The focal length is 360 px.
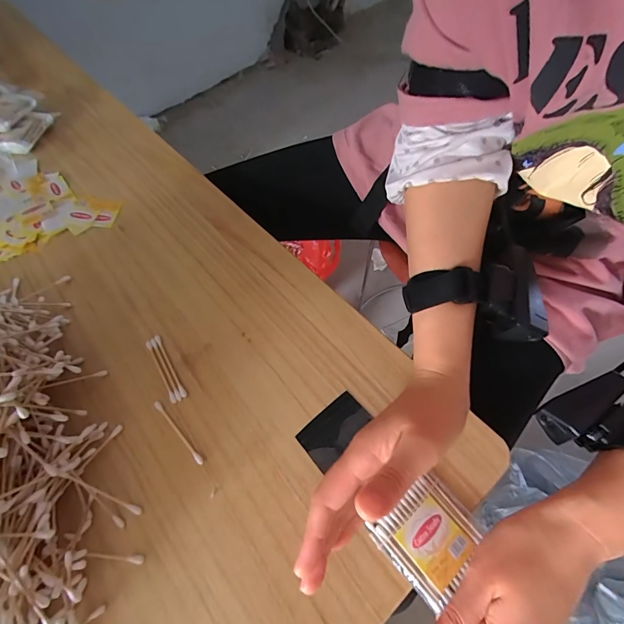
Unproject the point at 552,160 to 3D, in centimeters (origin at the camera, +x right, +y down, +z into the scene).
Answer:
(17.8, -11.2, 26.4)

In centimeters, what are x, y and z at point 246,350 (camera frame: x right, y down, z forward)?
(-6.3, 3.7, 33.9)

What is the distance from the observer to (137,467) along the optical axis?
288 mm

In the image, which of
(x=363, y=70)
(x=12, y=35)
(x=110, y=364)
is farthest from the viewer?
(x=363, y=70)

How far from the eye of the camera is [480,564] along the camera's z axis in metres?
0.23

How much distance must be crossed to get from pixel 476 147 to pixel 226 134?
3.800 ft

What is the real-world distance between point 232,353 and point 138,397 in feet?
0.29

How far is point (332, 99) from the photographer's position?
139.5 centimetres

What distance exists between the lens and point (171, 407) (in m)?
0.31

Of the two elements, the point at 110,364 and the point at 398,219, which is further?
the point at 398,219

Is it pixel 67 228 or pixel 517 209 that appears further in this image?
pixel 67 228

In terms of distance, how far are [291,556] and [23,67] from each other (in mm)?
789

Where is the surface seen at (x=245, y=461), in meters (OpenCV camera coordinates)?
(-0.054, 0.122, 0.289)

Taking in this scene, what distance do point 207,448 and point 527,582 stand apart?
235 millimetres

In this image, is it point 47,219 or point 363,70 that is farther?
point 363,70

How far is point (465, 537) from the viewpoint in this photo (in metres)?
0.25

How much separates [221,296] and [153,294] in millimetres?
73

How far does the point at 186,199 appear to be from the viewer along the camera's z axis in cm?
43.7

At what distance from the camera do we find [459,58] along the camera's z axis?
0.741ft

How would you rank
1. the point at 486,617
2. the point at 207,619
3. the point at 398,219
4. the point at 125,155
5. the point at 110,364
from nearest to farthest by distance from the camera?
the point at 486,617 → the point at 207,619 → the point at 110,364 → the point at 398,219 → the point at 125,155

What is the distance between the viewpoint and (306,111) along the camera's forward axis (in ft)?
4.38

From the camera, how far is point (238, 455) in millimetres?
292

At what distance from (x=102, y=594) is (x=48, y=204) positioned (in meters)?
0.41
